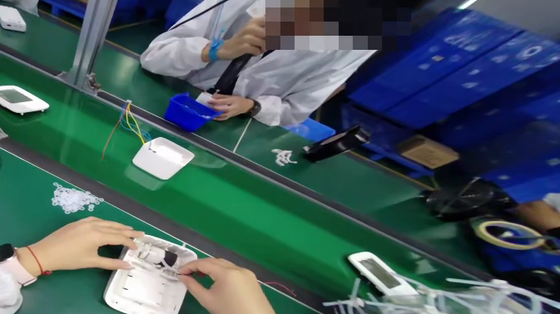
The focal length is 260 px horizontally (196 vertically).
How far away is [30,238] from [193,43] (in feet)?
2.524

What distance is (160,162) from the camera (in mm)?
510

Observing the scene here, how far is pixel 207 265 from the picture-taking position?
28.6cm

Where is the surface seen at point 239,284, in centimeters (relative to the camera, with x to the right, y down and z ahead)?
(-1.9, 16.2, 26.9)

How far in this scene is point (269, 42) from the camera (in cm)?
84.9

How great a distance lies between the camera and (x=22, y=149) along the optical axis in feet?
1.080

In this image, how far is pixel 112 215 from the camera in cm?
35.0

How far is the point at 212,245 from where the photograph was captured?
0.444 metres

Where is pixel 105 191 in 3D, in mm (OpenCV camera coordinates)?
(-231, 54, 369)

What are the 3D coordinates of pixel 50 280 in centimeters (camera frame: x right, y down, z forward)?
(-22.3, 18.4, 20.9)

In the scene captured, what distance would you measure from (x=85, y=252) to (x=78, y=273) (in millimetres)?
59

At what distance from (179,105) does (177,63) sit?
25.6 cm

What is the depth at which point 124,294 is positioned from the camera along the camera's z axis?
25.7 cm

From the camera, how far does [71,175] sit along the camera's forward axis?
0.350m

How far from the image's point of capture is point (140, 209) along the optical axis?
39.0 cm

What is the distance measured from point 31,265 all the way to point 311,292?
47.8 cm
